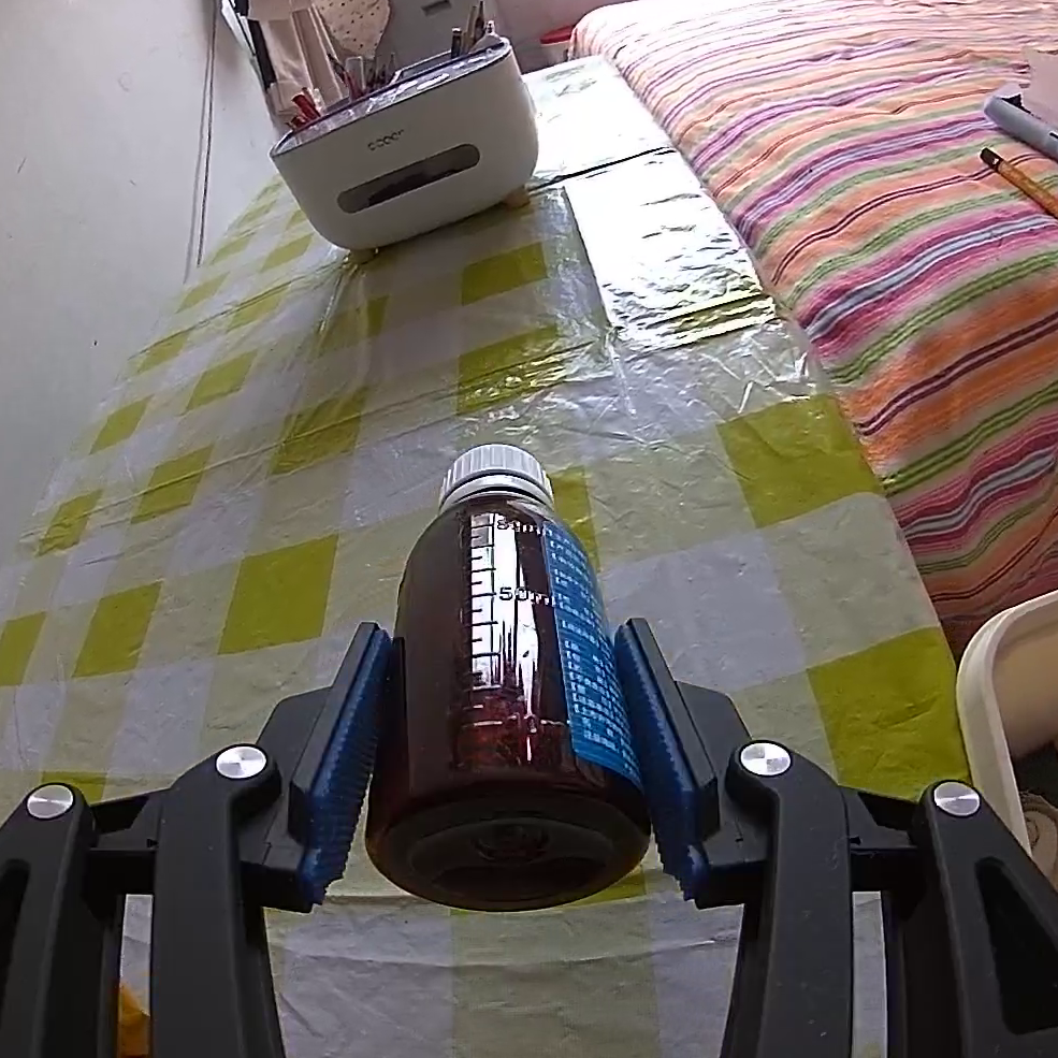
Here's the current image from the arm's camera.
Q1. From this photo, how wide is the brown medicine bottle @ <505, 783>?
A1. 39 mm

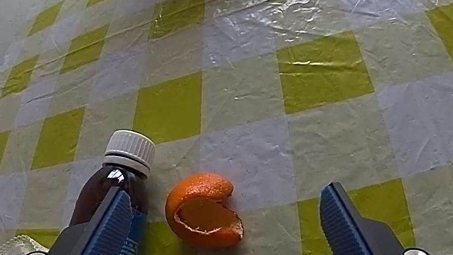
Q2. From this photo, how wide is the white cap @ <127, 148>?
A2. 29 mm

